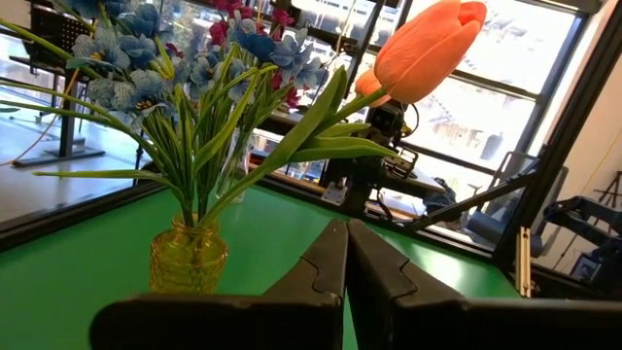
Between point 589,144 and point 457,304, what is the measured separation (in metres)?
3.83

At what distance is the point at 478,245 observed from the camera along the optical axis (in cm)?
79.1

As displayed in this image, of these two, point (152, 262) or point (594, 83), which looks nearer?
point (152, 262)

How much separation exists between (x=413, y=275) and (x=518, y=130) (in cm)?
401.5

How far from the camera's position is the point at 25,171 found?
2286 millimetres

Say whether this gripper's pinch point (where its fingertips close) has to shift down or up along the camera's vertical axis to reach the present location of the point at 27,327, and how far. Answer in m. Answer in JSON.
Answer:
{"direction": "down", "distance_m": 0.107}

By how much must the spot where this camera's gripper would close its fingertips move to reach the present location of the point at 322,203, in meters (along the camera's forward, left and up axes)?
(0.663, -0.010, -0.043)

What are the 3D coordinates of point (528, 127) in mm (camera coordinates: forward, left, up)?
(3336, -2290, 539)

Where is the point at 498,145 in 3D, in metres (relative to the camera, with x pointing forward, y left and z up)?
(3.443, -2.026, 0.362)

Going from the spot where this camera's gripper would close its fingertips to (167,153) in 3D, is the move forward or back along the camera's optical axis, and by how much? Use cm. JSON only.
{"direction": "forward", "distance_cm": 15.5}

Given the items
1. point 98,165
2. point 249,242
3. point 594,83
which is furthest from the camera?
point 98,165

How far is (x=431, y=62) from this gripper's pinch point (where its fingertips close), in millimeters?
87

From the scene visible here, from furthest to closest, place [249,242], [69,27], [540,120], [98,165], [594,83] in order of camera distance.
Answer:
[540,120] → [98,165] → [69,27] → [594,83] → [249,242]

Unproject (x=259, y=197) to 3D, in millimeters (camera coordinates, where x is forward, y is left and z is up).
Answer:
(712, 124, -44)

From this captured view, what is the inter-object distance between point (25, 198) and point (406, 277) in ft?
8.72

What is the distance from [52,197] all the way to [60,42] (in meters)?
1.02

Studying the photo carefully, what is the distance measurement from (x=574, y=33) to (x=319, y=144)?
13.342 feet

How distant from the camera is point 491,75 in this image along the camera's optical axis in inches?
131.12

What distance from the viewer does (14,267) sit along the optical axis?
31.9cm

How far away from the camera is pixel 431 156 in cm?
356.9

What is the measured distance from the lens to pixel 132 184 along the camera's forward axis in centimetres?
54.5

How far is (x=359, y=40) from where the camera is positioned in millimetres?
1086

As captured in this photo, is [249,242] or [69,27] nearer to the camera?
[249,242]

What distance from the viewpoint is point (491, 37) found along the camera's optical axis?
128.18 inches

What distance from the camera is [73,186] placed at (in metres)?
2.30

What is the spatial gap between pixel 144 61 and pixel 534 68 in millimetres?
4021

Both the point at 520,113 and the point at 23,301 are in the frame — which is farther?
the point at 520,113
